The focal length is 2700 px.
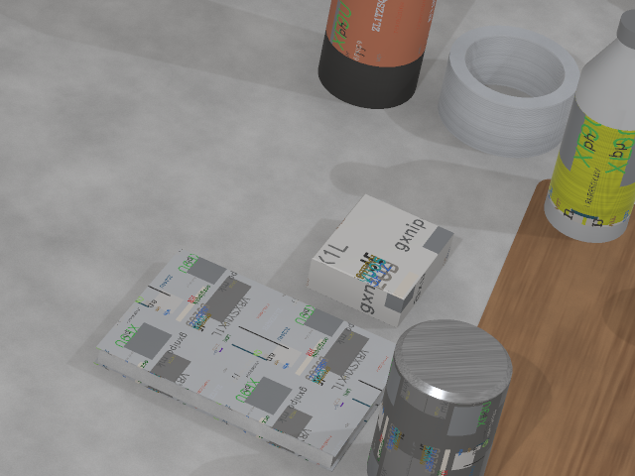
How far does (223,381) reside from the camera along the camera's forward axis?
1754 mm

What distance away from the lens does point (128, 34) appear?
2.044 m

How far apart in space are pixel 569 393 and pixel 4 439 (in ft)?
1.262

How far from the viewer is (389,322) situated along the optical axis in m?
1.841

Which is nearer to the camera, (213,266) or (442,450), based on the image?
(442,450)

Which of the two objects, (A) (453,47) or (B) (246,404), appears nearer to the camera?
(B) (246,404)

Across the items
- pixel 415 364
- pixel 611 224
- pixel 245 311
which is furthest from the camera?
pixel 611 224

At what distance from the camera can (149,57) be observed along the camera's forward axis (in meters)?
2.027

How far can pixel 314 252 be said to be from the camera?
74.32 inches

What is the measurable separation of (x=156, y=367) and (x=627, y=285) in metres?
0.365

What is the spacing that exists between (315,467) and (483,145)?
368 mm

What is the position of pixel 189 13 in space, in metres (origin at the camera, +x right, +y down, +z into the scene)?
(-0.099, -0.173, 2.076)

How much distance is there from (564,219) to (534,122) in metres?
0.087

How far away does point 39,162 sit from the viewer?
1.914 m

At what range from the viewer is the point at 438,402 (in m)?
1.641

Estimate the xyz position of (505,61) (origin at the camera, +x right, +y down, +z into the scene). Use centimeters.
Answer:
(14.3, -13.4, 205.5)

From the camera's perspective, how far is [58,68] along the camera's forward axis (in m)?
1.998
